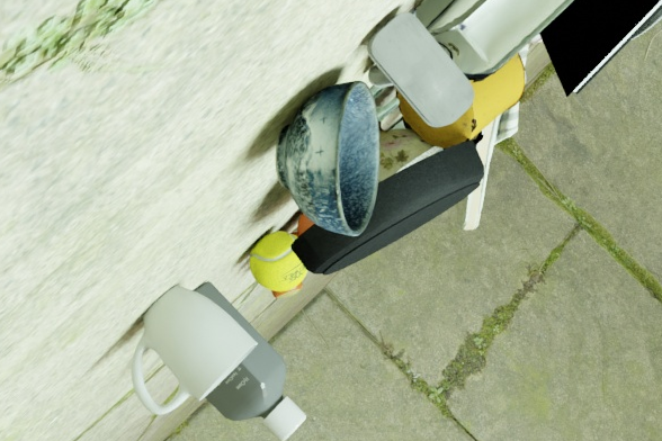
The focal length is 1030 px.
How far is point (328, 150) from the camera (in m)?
0.74
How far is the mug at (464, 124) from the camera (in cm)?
103.8
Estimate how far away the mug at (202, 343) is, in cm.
93.5
